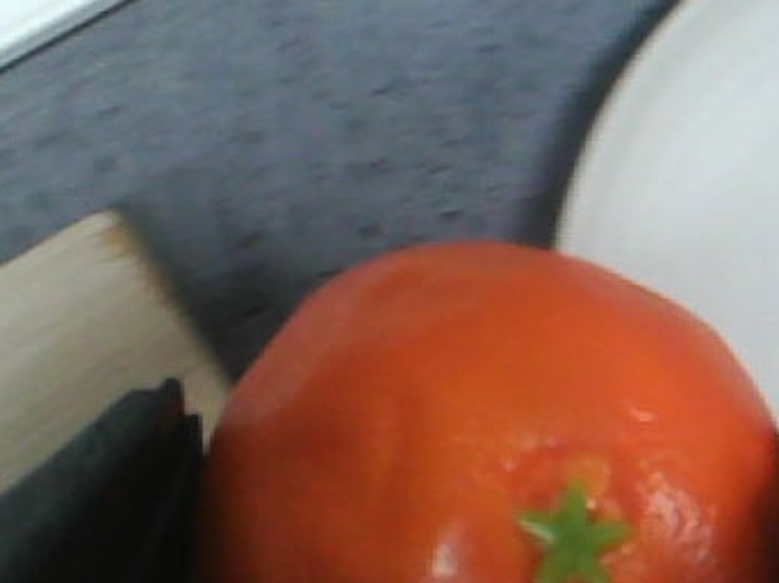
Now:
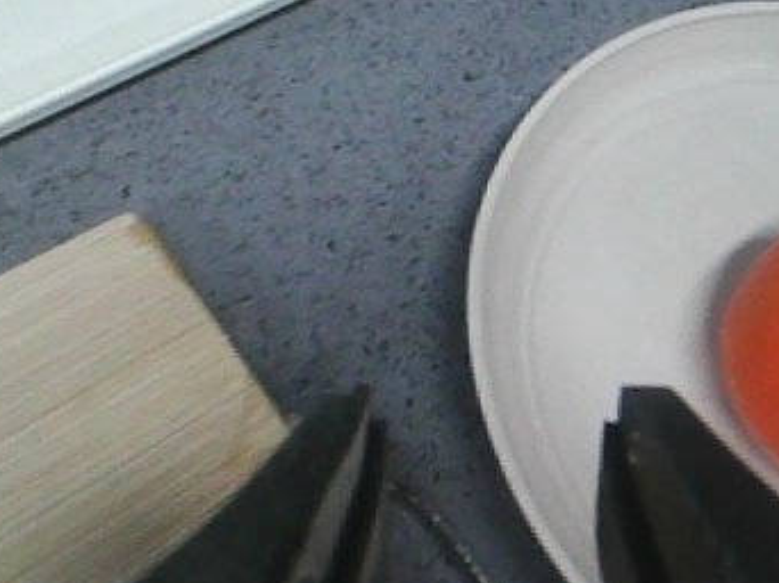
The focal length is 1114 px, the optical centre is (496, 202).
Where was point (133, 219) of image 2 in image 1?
[107, 220]
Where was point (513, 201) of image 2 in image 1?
[626, 179]
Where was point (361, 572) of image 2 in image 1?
on the gripper
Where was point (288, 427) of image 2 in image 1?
hidden
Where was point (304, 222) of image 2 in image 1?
[344, 200]
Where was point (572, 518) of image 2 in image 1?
out of view
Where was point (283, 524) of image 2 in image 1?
on the gripper
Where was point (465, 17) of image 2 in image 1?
out of view
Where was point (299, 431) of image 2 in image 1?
on the gripper
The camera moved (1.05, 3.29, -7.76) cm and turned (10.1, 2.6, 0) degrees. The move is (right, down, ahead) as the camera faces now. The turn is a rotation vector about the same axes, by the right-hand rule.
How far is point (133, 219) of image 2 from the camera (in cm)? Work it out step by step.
Same point in image 1: (107, 220)
Lens distortion: small
With the camera's turn undone = (107, 220) rotated by (-10.1, -2.6, 0) degrees = (41, 421)
Parallax in y = 421 - 219 = 202 px
Pixels from centre = 421 - 202 = 219 px
Depth = (focal length × move down - pixels from centre × move ahead) / parallax = (1114 × 3.29 - 219 × (-7.76)) / 202 = (3665.06 - (-1699.44)) / 202 = 5364.5 / 202 = 26.6 cm
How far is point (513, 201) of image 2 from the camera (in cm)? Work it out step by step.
Same point in image 1: (626, 179)
Lens distortion: small
With the camera's turn undone = (626, 179) rotated by (-10.1, -2.6, 0) degrees = (576, 376)
Parallax in y = 376 - 201 = 175 px
Pixels from centre = 376 - 202 = 174 px
Depth = (focal length × move down - pixels from centre × move ahead) / parallax = (1114 × 3.29 - 174 × (-7.76)) / 175 = (3665.06 - (-1350.24)) / 175 = 5015.3 / 175 = 28.7 cm
